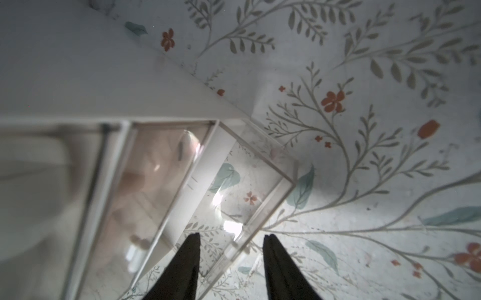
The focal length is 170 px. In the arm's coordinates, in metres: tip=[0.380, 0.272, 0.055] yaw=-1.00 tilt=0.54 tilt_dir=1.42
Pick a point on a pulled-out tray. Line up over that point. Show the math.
Pulled-out tray: at (249, 186)
Where the gripper would land: (257, 207)
Offset right in the picture ≈ -0.006 m
Offset up in the picture ≈ 0.016 m
Picture right, in the arm's axes = (cos(yaw), sin(yaw)) = (cos(-1.00), sin(-1.00)) = (0.540, -0.841)
Picture up, in the arm's axes = (-sin(yaw), cos(yaw)) = (0.841, 0.540)
Move = offset right * picture right + offset up * picture up = -0.006 * (0.540, -0.841) + 0.016 * (0.841, 0.540) = (0.010, 0.014) m
Goal = tip + move = (0.380, 0.272) + (0.010, 0.014) = (0.390, 0.286) m
Length of the move = sqrt(0.010^2 + 0.014^2) = 0.017 m
Lined up before moving (within 0.02 m)? 0.017 < 0.02, so yes
